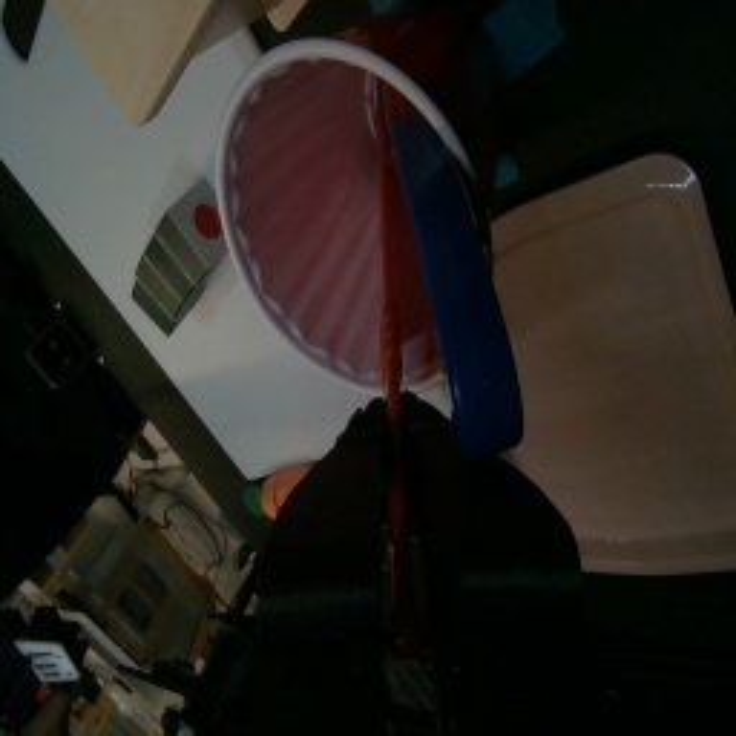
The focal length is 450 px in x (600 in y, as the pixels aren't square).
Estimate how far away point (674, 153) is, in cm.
19.1
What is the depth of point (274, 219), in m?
0.191
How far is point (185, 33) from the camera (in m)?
0.137
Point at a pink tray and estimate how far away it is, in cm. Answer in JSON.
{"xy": [619, 317], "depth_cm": 23.6}
